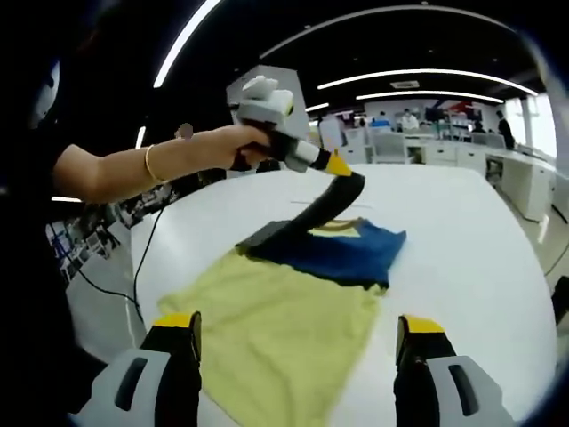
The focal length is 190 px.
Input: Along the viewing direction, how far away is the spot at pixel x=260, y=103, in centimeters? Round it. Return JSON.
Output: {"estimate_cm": 20}
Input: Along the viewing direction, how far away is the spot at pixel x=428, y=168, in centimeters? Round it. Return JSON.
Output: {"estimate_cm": 72}
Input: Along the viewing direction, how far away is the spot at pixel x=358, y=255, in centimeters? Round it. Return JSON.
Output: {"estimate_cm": 30}
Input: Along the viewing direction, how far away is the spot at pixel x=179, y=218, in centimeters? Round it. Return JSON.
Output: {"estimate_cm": 92}
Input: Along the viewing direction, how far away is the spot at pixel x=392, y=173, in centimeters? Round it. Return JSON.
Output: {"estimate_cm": 73}
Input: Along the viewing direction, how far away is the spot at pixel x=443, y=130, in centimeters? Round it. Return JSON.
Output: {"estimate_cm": 356}
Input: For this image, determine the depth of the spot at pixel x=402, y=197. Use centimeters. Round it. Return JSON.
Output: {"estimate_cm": 50}
